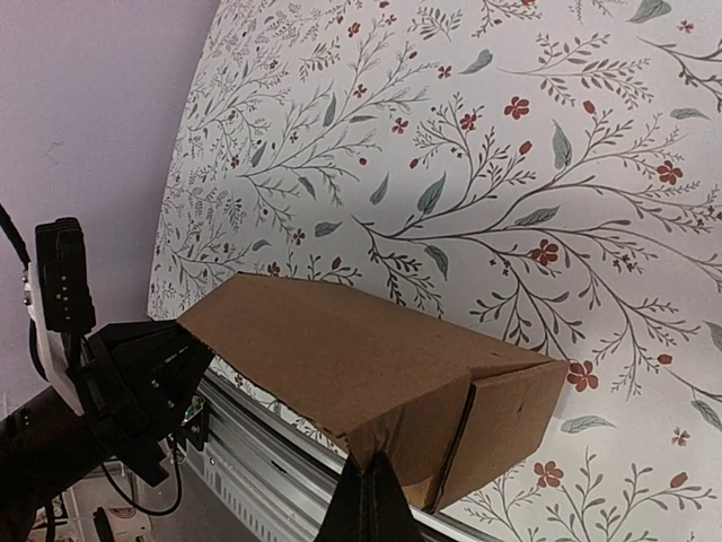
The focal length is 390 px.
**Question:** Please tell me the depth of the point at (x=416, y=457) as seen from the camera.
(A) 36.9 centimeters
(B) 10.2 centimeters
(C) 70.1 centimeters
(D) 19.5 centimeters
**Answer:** B

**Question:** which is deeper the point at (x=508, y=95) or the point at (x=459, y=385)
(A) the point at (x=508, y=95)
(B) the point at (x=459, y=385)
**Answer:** A

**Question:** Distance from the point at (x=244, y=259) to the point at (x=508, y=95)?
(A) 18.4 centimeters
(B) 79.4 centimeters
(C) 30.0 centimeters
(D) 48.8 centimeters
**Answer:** C

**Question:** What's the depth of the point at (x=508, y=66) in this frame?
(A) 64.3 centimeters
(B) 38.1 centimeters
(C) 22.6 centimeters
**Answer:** C

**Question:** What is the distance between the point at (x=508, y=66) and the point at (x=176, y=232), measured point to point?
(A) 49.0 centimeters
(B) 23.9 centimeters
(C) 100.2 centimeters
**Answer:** A

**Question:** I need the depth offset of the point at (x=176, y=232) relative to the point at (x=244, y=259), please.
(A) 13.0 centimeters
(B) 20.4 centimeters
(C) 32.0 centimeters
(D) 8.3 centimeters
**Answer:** A

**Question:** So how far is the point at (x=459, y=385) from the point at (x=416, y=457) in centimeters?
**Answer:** 2.5 centimeters.

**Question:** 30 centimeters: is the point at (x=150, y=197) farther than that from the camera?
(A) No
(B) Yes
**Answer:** B

